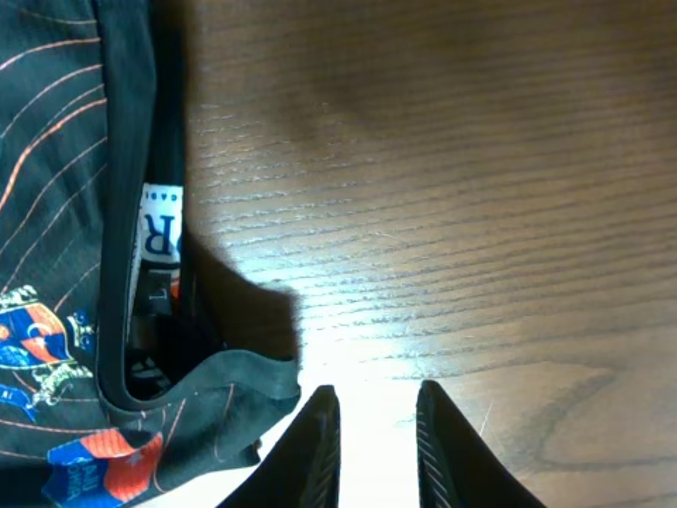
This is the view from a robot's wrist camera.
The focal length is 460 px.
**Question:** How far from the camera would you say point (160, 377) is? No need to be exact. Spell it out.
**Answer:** sixteen centimetres

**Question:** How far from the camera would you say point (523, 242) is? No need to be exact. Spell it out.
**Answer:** seventeen centimetres

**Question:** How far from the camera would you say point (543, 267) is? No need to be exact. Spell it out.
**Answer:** eighteen centimetres

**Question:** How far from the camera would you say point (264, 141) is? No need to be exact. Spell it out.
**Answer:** sixteen centimetres

